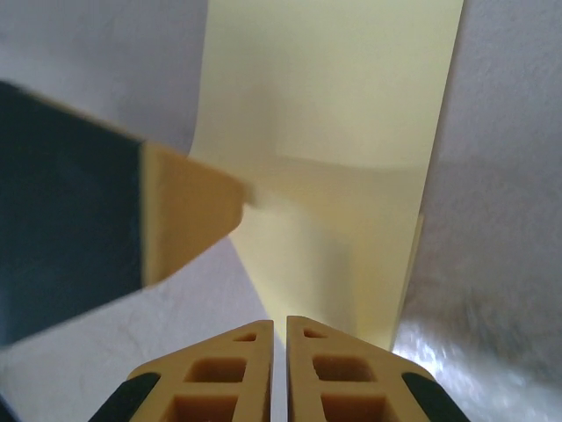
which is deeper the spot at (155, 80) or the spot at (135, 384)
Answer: the spot at (155, 80)
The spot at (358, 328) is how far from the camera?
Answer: 11.9 cm
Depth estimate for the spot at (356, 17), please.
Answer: 11.1 cm
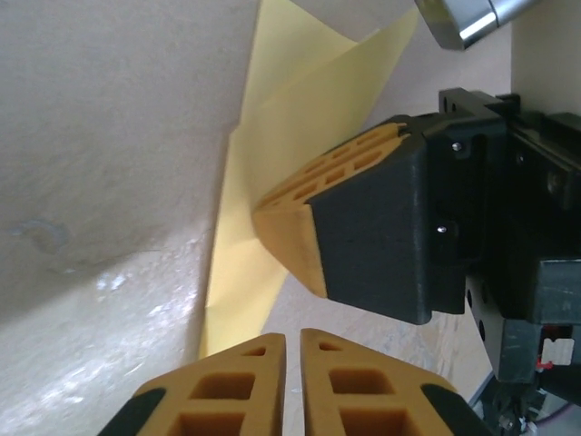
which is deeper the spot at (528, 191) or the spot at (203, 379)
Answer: the spot at (528, 191)
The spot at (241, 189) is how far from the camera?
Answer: 14.1 cm
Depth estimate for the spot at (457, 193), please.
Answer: 10.3 cm
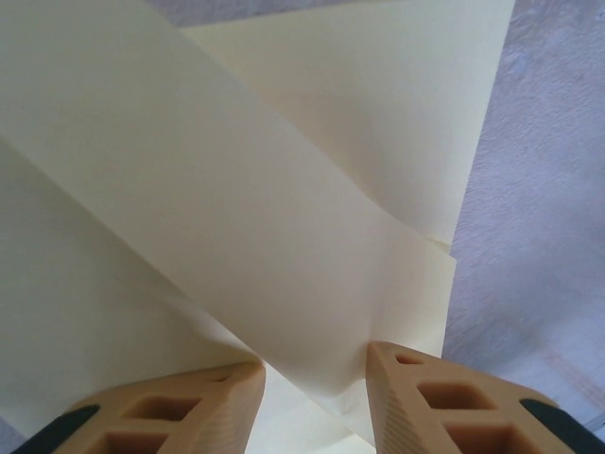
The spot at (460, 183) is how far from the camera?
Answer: 8.9 cm
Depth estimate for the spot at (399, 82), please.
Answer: 7.2 cm
